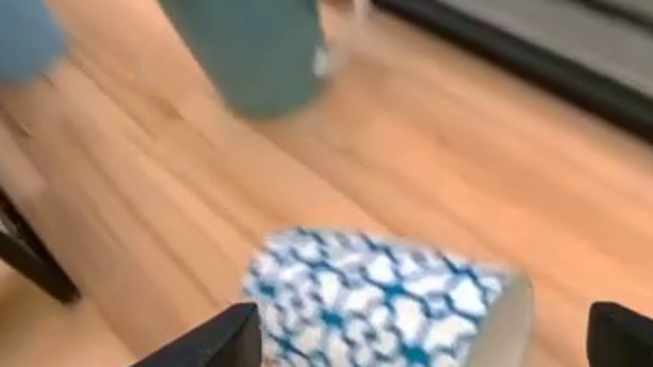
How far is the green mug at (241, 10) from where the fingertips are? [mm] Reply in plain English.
Distance from the fingertips to the green mug at (241, 10): 273 millimetres.
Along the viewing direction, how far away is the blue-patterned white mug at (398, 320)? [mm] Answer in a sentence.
Along the camera's viewing axis, the blue-patterned white mug at (398, 320) is 205 millimetres out.
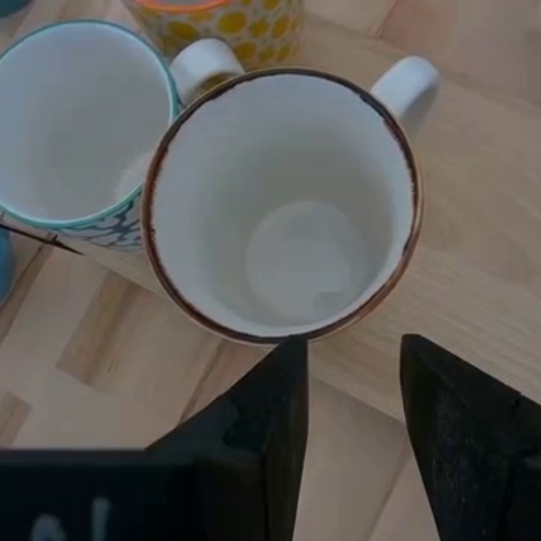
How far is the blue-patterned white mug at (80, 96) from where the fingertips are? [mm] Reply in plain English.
Distance from the fingertips to the blue-patterned white mug at (80, 96): 187 millimetres.
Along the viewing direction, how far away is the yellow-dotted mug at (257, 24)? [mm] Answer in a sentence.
Along the camera's viewing axis, the yellow-dotted mug at (257, 24) is 204 millimetres out.
